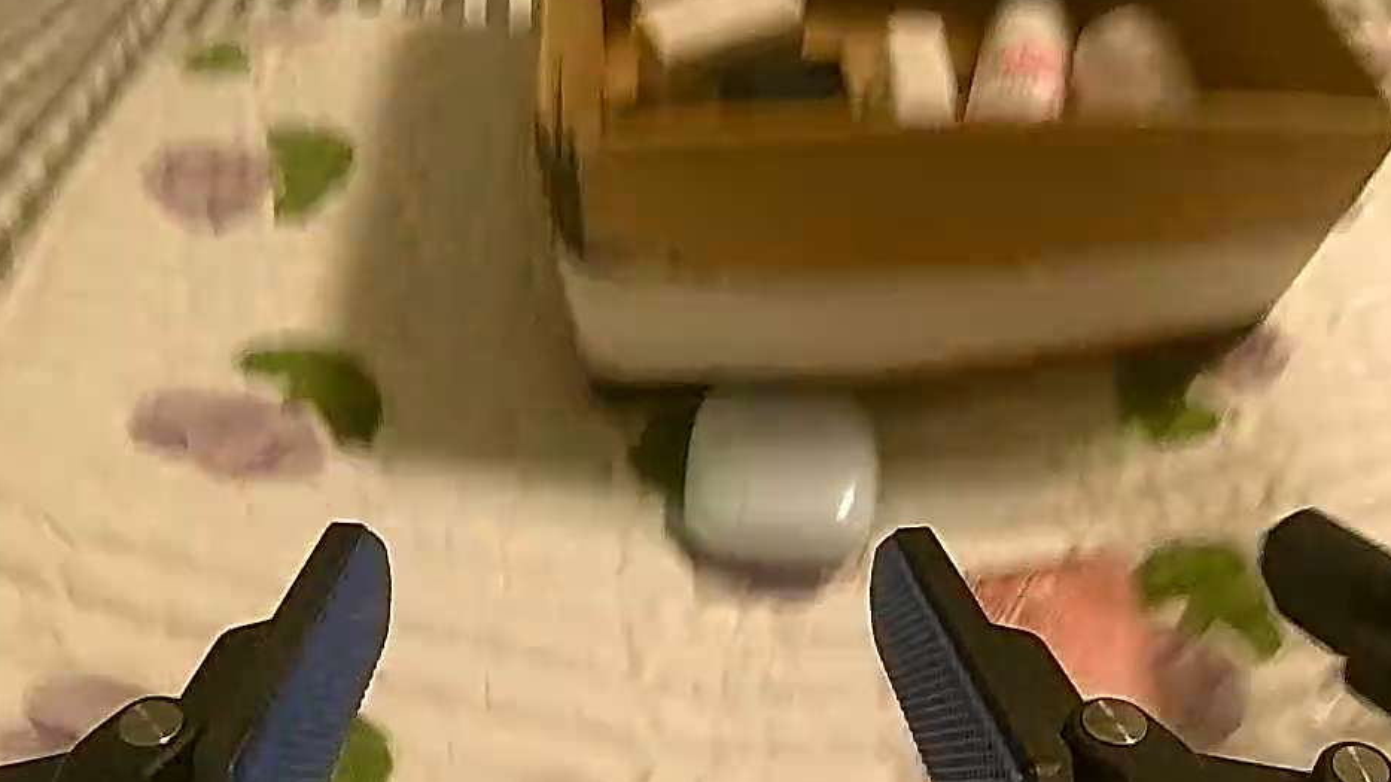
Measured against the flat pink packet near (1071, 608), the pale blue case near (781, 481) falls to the left in the image.
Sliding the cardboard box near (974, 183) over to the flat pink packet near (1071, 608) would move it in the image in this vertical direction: down.
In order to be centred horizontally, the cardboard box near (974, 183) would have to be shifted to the left.
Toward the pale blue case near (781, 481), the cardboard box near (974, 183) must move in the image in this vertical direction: down.
